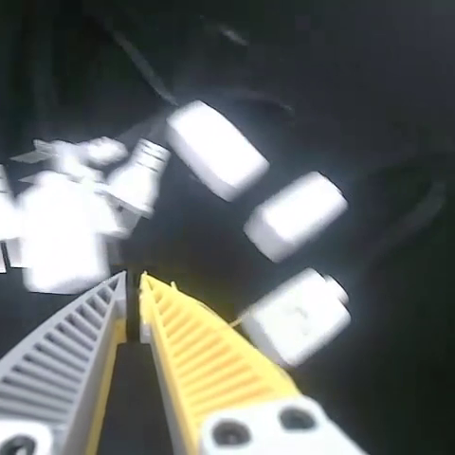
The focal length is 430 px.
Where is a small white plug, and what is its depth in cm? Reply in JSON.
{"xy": [299, 212], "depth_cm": 22.4}
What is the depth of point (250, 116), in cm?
27.7
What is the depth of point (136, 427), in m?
0.195
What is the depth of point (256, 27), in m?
0.307
